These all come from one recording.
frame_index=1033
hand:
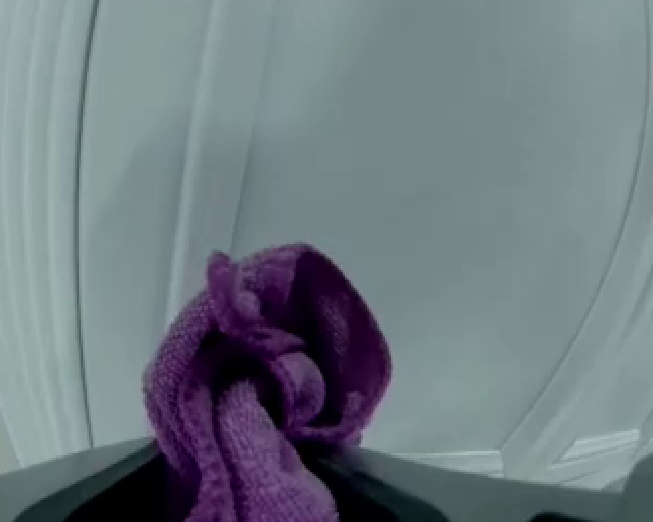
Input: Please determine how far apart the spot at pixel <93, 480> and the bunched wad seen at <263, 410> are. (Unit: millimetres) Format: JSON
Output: {"answer_mm": 48}
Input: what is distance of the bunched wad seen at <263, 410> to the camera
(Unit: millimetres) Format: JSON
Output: {"answer_mm": 74}
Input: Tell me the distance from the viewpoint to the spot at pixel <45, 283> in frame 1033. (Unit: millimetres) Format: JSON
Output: {"answer_mm": 75}
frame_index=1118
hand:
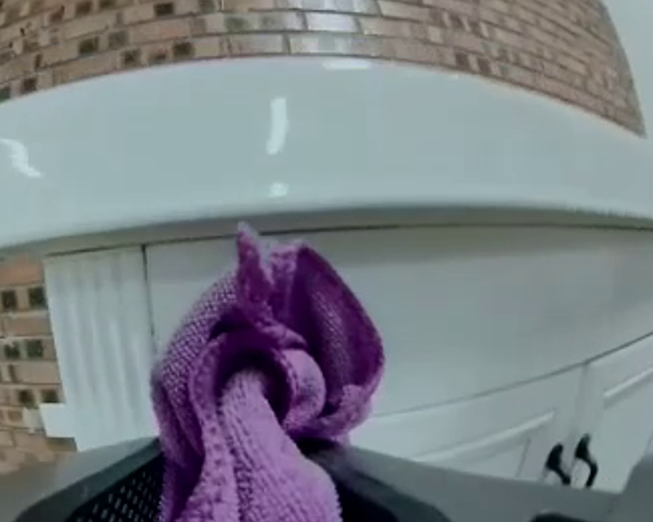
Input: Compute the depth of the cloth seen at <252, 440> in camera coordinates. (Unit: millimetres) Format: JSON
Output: {"answer_mm": 66}
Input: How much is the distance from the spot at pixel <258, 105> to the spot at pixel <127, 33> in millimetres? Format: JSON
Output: {"answer_mm": 719}
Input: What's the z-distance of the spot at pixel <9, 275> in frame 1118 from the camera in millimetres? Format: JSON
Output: {"answer_mm": 419}
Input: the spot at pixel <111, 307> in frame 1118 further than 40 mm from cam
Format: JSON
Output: {"answer": true}
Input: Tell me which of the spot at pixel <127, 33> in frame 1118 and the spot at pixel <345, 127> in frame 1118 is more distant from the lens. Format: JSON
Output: {"answer": "spot at pixel <127, 33> in frame 1118"}
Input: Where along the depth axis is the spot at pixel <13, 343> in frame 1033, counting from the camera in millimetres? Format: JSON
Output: {"answer_mm": 77}
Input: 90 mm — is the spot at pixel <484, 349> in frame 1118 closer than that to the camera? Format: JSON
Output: {"answer": false}
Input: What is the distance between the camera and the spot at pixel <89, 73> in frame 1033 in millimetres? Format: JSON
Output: {"answer_mm": 62}
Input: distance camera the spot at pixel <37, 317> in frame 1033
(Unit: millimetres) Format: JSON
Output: {"answer_mm": 77}
